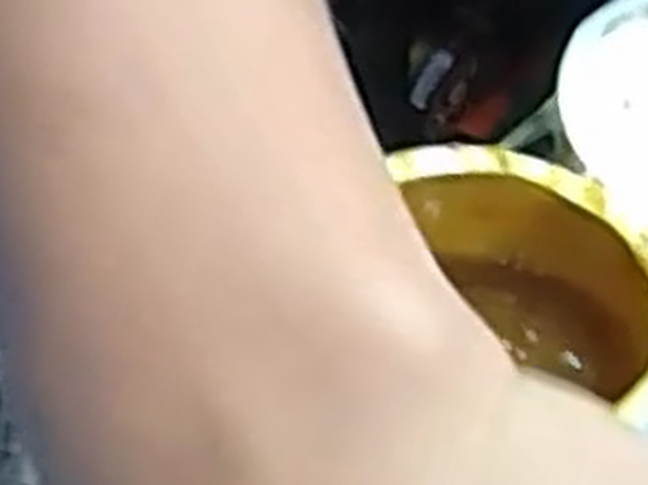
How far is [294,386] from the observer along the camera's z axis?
0.16m

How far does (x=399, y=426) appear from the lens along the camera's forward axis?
0.16 m

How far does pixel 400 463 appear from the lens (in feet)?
0.53

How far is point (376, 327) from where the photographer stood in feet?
0.55

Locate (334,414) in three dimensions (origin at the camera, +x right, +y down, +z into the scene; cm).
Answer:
(0.1, 2.1, 16.3)

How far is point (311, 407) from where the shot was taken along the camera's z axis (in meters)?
0.16

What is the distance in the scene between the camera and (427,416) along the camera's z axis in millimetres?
164

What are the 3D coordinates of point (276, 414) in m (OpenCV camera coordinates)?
(-0.005, 0.021, 0.163)

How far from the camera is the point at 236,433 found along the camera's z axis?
0.533ft

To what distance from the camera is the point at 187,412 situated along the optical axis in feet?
0.54

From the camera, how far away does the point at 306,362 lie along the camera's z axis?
165 millimetres
